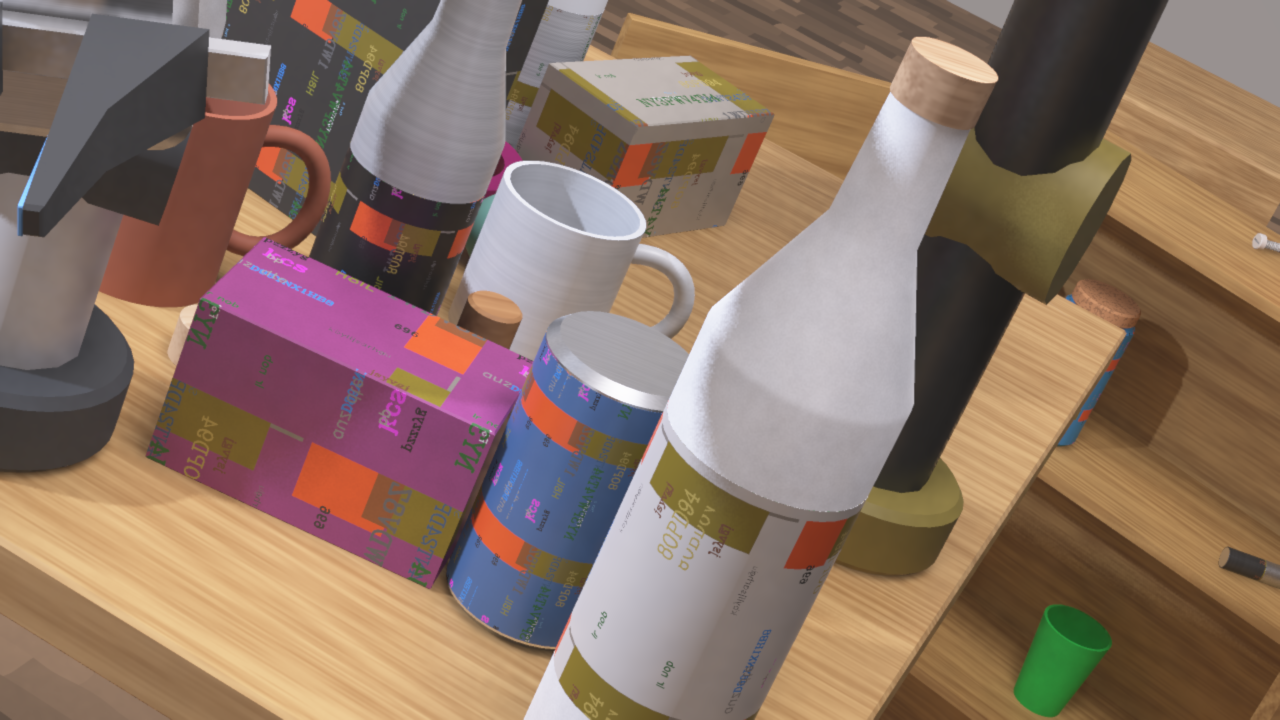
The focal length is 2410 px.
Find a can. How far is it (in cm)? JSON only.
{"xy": [561, 474], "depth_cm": 90.6}
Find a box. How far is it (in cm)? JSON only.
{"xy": [337, 409], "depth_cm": 93.0}
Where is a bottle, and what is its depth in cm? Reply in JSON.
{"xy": [770, 437], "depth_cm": 78.8}
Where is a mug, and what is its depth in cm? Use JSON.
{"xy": [562, 254], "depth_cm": 111.1}
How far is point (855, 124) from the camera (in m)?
2.236
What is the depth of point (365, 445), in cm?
93.3
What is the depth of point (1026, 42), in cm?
99.4
